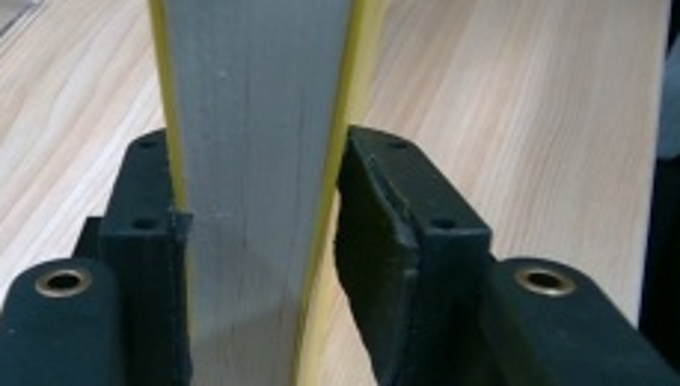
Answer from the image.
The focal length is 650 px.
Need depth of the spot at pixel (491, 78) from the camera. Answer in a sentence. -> The distance from the camera to the spot at pixel (491, 78) is 29.2 cm.
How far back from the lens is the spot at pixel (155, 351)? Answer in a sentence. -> Looking through the camera, the spot at pixel (155, 351) is about 8.3 cm away.
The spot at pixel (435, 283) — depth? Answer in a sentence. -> From the viewpoint of this photo, the spot at pixel (435, 283) is 8.3 cm away.
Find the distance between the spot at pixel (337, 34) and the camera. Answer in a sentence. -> From where the picture was taken, the spot at pixel (337, 34) is about 7.0 cm away.
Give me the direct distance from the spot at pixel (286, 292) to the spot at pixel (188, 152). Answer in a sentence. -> Measured in 3D, the distance from the spot at pixel (286, 292) to the spot at pixel (188, 152) is 2.6 cm.
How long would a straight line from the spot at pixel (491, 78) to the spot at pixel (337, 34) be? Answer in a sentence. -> The spot at pixel (491, 78) and the spot at pixel (337, 34) are 23.3 cm apart.
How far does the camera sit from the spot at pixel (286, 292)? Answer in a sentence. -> Seen from the camera, the spot at pixel (286, 292) lies at a depth of 9.2 cm.
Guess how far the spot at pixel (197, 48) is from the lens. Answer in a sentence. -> The spot at pixel (197, 48) has a depth from the camera of 7.0 cm.
